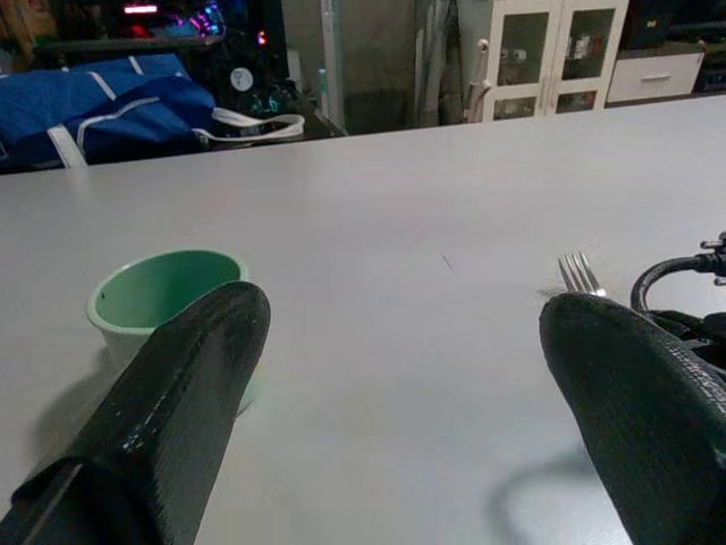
does the spot at (x=177, y=152) exceed 100cm in distance from the camera
A) No B) Yes

A)

Calculate the distance from the spot at (x=187, y=125) to the spot at (x=473, y=296).
A) 62.8cm B) 9.6cm C) 33.5cm D) 17.9cm

A)

In this image, is the spot at (x=190, y=265) over 60cm away from the camera?
A) Yes B) No

B)

closer one? the spot at (x=689, y=404) / the spot at (x=157, y=89)
A) the spot at (x=689, y=404) B) the spot at (x=157, y=89)

A)

I need to know: is the spot at (x=183, y=27) over 200cm from the camera?
A) No B) Yes

A)

